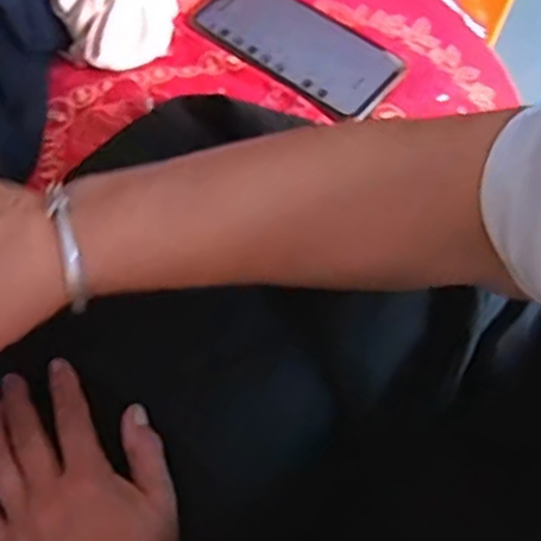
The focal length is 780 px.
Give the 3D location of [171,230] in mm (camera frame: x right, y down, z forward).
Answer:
(-43, -17, 337)

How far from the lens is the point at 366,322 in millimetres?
473

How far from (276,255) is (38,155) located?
28.2 cm

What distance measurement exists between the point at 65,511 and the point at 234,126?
26.0 centimetres

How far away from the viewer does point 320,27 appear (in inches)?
24.04

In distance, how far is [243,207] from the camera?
33.9cm

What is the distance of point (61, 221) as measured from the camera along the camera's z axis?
1.109ft

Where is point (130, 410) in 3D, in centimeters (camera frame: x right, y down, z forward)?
(-8.3, 8.2, 45.2)

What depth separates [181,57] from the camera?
61.5 centimetres

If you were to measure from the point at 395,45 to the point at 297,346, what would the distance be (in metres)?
0.268

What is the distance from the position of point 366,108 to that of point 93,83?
20.9cm

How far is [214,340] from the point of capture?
473 millimetres

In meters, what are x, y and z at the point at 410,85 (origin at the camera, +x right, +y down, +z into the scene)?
(0.104, -0.139, 0.598)

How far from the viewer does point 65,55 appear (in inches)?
24.39

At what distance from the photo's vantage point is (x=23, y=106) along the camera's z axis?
1.878ft

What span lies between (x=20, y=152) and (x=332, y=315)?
255mm

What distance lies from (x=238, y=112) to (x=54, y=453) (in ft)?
0.807

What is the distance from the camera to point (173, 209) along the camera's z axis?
33.8cm
